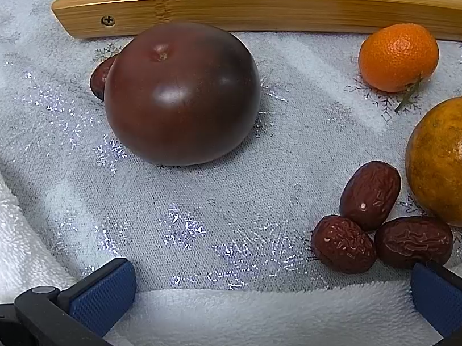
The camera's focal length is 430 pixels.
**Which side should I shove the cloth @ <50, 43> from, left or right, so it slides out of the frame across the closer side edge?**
Right

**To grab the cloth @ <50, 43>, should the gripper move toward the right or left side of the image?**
Left

